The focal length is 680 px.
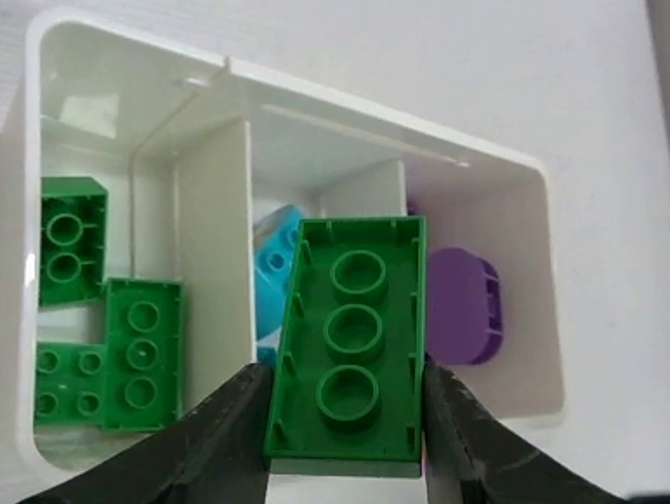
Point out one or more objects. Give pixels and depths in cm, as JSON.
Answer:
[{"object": "green bricks", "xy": [111, 353], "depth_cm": 27.8}, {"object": "teal brick", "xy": [280, 247], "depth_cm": 30.8}, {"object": "green brick", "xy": [348, 334], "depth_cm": 15.1}, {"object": "white tray", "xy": [13, 278], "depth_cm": 21.5}, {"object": "purple bricks", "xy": [466, 305], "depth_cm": 35.4}]

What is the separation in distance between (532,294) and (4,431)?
0.256 m

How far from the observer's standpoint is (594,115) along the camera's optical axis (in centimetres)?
61.1

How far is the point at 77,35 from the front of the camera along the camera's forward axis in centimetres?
22.2

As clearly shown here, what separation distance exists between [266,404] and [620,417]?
1.661 ft

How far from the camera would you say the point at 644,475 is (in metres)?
0.561

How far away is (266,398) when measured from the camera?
0.130 metres

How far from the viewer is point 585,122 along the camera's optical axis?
23.57 inches

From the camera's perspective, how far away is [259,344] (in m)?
0.302

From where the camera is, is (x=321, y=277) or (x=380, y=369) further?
(x=321, y=277)

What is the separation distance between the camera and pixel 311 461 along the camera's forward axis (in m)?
0.127

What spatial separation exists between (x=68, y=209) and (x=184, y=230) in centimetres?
5.7

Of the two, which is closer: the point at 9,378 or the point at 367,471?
the point at 367,471

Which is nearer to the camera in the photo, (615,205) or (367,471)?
(367,471)

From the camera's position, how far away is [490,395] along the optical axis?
370mm

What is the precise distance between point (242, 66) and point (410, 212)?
17.9 centimetres

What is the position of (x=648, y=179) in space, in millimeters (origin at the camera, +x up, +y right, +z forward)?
(72, 313, 662)

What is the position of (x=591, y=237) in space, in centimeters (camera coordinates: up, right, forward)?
(1.2, 22.0, 56.9)
